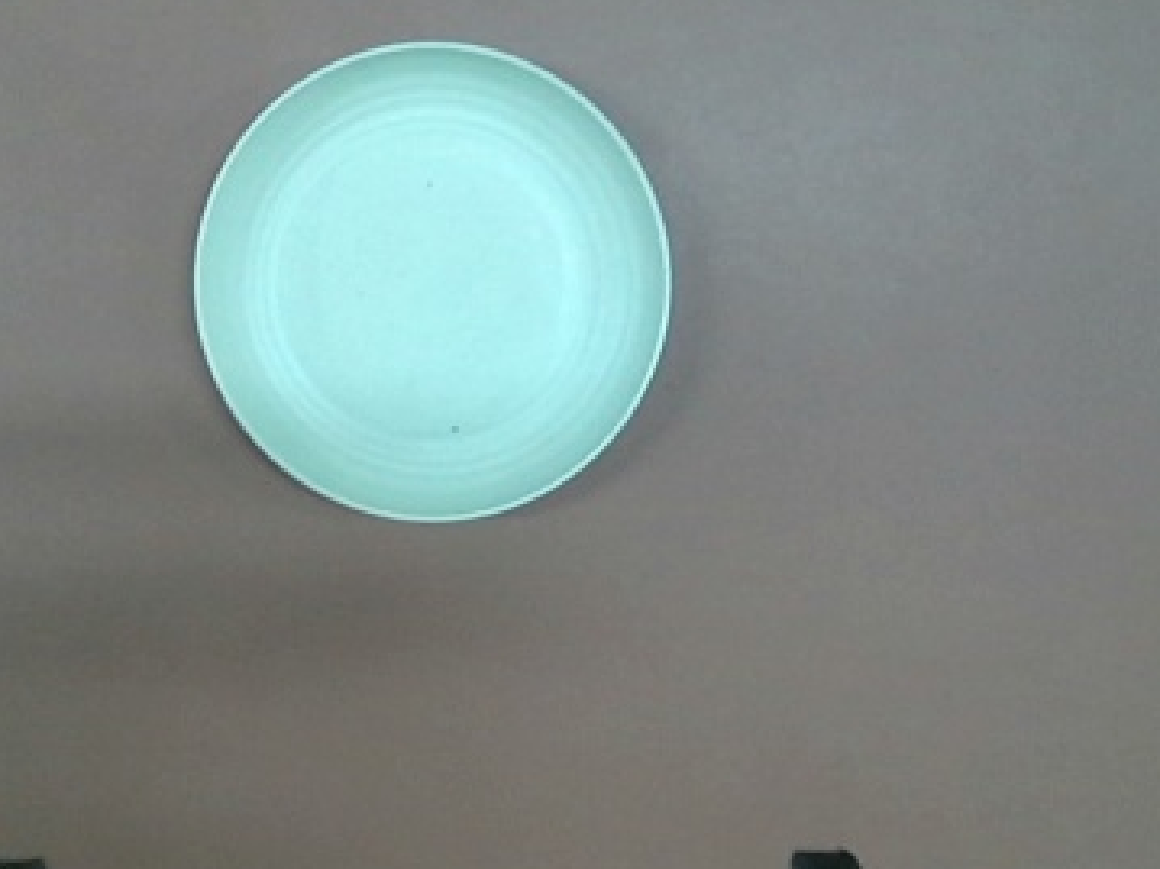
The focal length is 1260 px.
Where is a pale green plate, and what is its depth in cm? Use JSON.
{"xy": [428, 243], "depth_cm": 60.8}
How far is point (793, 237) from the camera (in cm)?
60.8
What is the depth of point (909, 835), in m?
0.647
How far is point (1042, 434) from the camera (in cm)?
61.8
